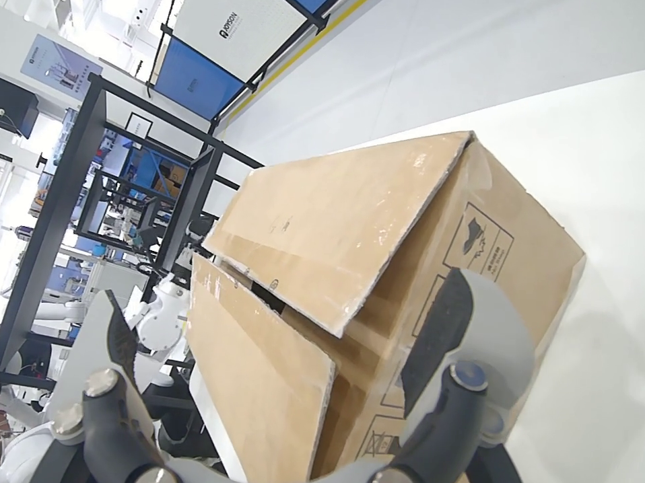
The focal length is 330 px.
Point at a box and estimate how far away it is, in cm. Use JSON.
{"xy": [358, 236], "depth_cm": 17.5}
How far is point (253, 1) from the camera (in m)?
2.665
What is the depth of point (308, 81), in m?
2.568
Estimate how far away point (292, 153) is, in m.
2.375
